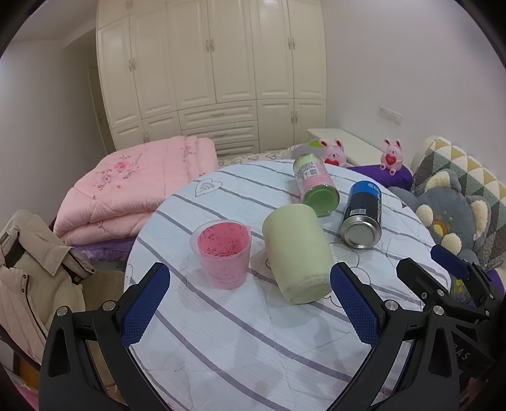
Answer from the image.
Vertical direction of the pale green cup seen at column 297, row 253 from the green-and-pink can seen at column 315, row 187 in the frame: down
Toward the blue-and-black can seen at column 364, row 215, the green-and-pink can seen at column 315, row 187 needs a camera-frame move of 51 millimetres right, 44 millimetres down and 66 millimetres back.
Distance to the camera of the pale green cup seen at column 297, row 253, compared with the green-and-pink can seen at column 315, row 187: closer.
